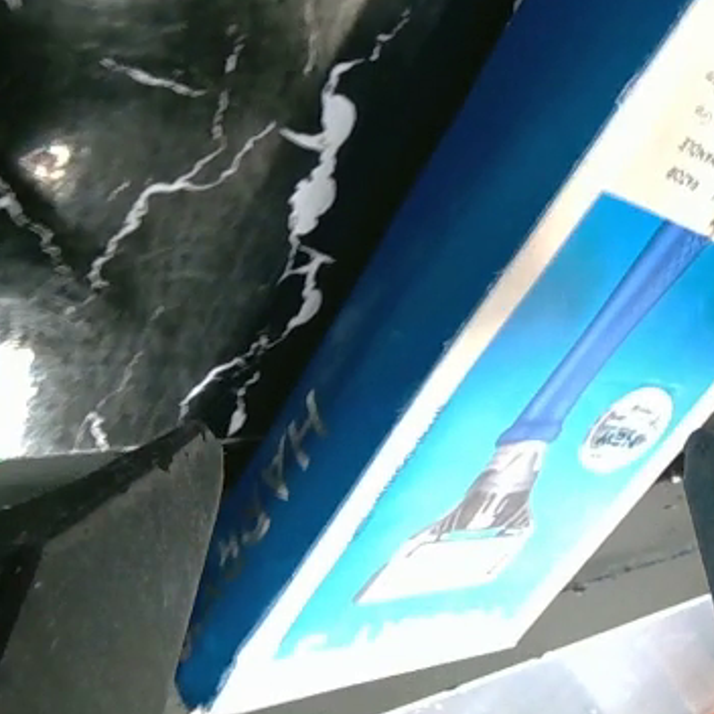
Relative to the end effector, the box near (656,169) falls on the right.
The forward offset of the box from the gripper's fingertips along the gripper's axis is 3.2 centimeters.
